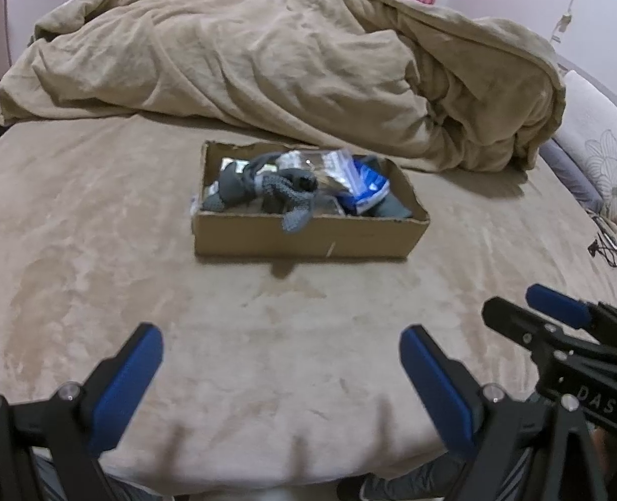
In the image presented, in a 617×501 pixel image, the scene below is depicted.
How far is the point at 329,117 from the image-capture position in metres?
0.463

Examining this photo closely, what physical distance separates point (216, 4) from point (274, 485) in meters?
0.808

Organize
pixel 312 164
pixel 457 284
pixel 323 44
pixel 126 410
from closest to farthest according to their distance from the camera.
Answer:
pixel 126 410
pixel 312 164
pixel 457 284
pixel 323 44

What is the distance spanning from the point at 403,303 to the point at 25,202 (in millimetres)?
497

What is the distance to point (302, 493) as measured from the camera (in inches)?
21.90

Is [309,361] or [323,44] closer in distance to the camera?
[309,361]

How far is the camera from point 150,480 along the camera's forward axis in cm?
17.4

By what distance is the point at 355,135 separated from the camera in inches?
19.19

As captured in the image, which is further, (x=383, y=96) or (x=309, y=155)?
(x=383, y=96)

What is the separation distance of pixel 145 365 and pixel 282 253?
0.769 feet

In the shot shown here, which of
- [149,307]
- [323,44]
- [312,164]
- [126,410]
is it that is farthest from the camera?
[323,44]

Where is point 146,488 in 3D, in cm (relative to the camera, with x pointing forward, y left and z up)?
(17.6, 13.1, -20.6)

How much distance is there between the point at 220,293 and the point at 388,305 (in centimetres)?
17.9

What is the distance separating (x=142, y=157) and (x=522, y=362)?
0.616m

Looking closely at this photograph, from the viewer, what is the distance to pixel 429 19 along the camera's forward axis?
0.395 m

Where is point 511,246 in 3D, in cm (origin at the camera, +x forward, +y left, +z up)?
(48.7, -38.2, 0.6)

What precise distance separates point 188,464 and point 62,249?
10.02 inches

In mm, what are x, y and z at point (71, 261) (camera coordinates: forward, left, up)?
(253, 247, -13)

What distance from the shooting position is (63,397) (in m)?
0.059

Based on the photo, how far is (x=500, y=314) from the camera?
0.484 ft

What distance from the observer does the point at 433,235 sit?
0.436 m

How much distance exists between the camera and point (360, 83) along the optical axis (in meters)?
0.428
